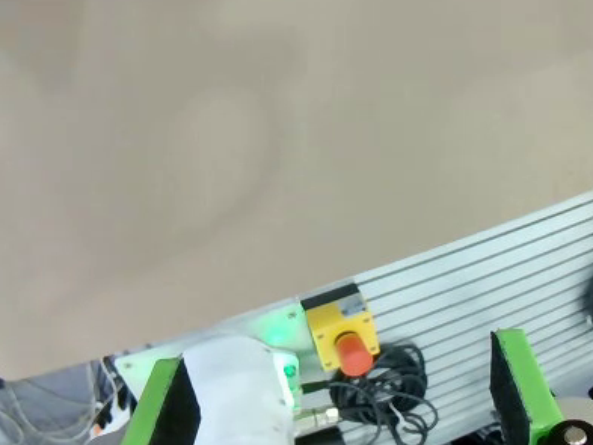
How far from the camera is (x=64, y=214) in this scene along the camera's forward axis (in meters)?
0.401

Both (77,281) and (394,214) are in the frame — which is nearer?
(77,281)

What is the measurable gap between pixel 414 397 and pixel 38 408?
56.47 inches

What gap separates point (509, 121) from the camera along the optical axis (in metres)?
0.448

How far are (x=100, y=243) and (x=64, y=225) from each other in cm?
3.3

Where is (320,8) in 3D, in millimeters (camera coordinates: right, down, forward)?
(16, -152, 368)

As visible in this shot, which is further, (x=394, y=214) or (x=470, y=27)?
(x=394, y=214)

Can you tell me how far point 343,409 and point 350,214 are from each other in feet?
1.315

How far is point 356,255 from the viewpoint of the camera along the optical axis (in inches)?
18.88

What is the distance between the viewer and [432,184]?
0.461 m

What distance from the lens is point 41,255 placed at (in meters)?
0.412

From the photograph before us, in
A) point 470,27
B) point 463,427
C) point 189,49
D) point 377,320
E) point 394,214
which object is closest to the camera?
point 189,49

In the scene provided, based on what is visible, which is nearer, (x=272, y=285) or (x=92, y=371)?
(x=272, y=285)

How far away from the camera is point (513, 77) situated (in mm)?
428

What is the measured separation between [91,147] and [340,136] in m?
0.190

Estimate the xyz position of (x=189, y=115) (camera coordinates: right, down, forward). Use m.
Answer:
(-0.078, -0.077, 0.386)

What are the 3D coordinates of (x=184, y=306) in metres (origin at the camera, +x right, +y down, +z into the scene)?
(-0.097, 0.073, 0.465)

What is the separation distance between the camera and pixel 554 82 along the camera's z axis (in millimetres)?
438

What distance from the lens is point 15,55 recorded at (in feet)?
1.099

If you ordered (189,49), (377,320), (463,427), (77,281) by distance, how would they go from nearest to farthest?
(189,49)
(77,281)
(377,320)
(463,427)

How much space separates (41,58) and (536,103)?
1.324ft

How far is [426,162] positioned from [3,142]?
33.7cm

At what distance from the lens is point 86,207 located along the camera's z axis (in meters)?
0.402
